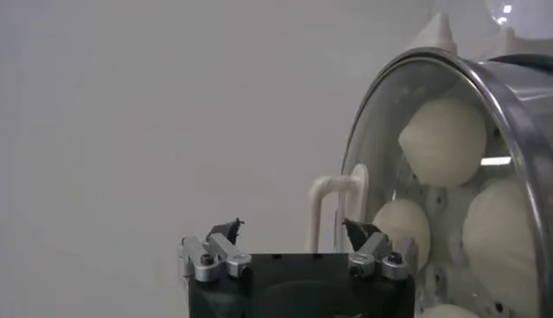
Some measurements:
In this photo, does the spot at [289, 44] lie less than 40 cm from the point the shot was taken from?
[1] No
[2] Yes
1
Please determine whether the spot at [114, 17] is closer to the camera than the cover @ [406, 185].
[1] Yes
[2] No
2
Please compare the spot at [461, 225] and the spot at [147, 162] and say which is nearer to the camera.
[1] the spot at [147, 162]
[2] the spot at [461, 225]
2
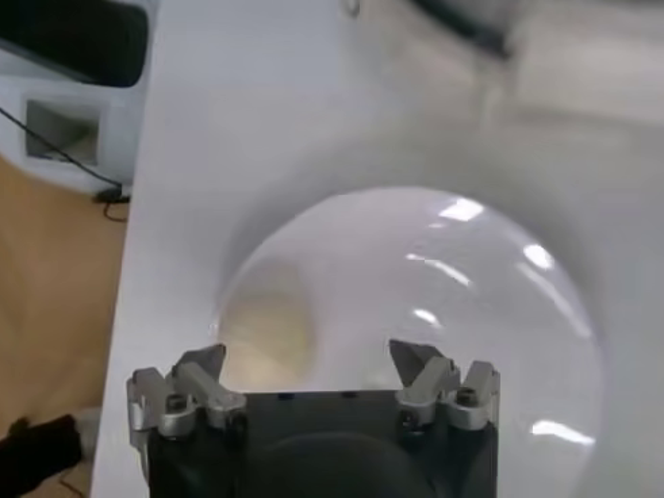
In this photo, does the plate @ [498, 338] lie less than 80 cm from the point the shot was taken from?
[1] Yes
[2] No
1
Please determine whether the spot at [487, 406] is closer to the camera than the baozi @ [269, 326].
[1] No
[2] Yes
2
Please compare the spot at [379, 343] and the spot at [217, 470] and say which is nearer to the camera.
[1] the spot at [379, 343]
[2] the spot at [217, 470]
2
